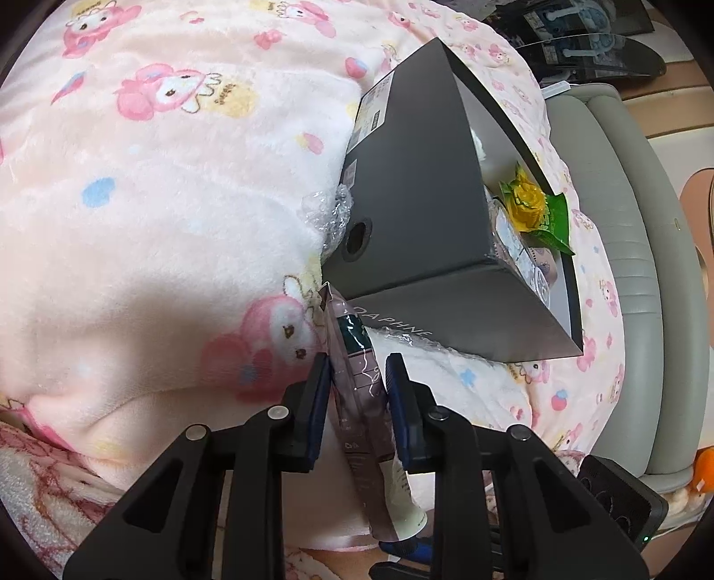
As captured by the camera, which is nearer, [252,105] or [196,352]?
[196,352]

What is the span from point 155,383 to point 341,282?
103 mm

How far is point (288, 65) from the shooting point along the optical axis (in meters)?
0.164

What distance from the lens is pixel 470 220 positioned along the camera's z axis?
0.303 ft

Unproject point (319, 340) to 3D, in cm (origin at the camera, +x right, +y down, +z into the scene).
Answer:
(-1.9, 2.6, 14.2)

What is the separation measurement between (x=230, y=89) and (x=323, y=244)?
12.4 cm

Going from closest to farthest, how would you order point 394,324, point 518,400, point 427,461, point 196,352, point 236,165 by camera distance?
point 427,461, point 196,352, point 236,165, point 394,324, point 518,400

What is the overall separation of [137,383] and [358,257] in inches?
4.59

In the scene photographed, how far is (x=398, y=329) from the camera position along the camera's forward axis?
0.185 m

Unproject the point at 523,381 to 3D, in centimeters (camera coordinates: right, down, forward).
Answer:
(21.9, 11.9, 29.6)

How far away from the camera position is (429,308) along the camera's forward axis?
0.452ft

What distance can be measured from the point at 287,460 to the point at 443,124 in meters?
0.159

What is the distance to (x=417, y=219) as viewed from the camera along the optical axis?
115mm

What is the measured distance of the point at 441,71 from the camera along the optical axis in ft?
0.449

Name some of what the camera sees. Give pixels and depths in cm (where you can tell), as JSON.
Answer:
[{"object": "pink cartoon blanket", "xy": [156, 179], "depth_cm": 9.1}, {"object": "yellow-green packet", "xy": [536, 210], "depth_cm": 27.0}, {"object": "pinkish cream tube", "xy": [357, 370], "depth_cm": 11.5}, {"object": "grey padded chair", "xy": [634, 268]}, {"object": "dark curved stand", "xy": [594, 49]}]

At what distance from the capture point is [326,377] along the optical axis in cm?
10.9

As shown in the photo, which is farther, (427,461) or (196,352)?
(196,352)

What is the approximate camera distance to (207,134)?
0.115 metres
